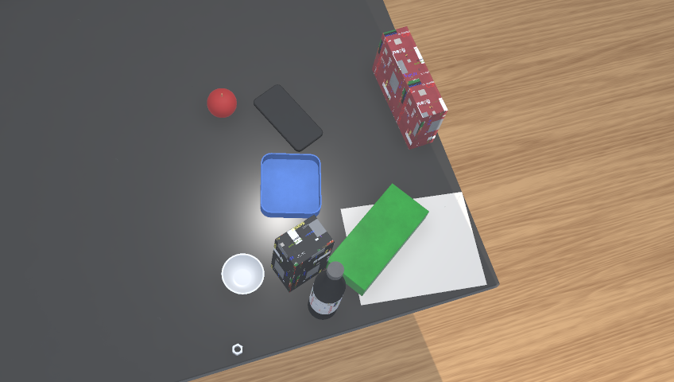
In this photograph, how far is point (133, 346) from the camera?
5.667 ft

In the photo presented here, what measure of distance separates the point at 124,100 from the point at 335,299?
0.66 meters

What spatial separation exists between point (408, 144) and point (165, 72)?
55.6 centimetres

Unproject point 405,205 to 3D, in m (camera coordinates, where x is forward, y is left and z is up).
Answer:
(1.866, -0.143, -0.031)

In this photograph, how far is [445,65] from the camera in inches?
111.30

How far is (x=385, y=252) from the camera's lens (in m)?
1.82

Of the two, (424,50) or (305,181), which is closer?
(305,181)

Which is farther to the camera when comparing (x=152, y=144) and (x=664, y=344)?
(x=664, y=344)

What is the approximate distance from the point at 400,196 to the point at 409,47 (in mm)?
315

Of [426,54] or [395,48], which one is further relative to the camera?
[426,54]

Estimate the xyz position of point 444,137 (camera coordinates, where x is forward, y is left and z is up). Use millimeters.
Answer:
(2725, -328, 163)

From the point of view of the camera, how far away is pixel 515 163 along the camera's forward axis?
271.8 centimetres

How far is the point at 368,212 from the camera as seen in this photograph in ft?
6.07

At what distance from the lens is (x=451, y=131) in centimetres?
273.5

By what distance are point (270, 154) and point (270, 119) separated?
0.305 ft

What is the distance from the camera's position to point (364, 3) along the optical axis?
2104 millimetres

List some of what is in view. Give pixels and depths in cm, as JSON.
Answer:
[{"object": "box", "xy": [301, 253], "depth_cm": 166.8}]

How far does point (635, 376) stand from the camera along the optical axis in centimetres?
249.7
